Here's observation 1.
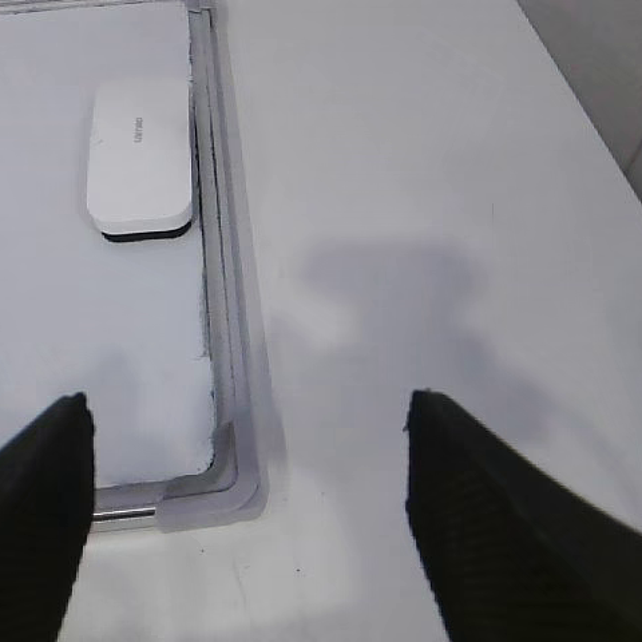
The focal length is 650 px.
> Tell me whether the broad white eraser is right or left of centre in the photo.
Left
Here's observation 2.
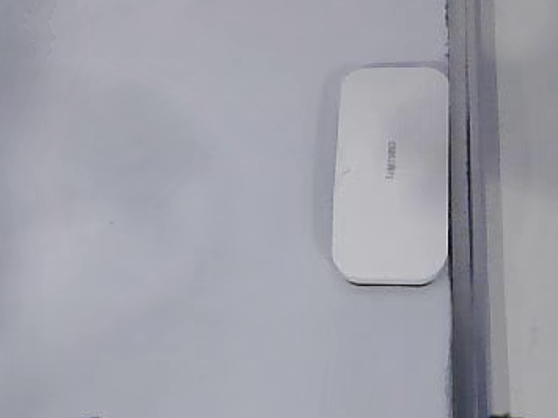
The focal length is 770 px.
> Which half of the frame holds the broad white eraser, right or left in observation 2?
Right
